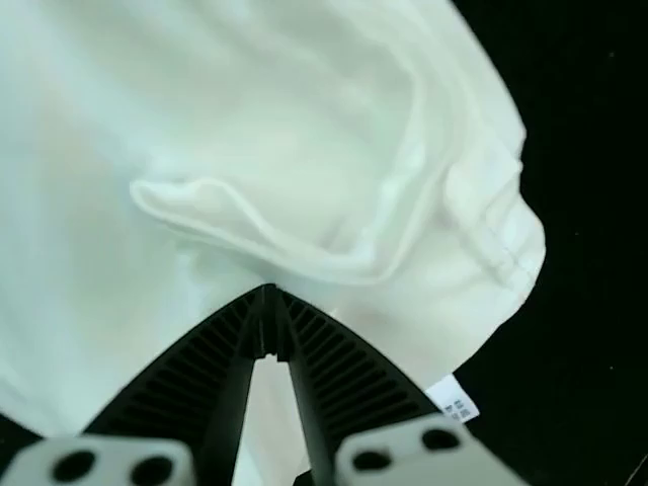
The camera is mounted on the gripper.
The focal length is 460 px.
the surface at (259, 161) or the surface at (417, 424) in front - The surface at (417, 424).
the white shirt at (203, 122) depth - 5.3 in.
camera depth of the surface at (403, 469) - 3.0 in.
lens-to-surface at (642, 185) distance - 5.2 in.
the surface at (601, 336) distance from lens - 6.2 in.
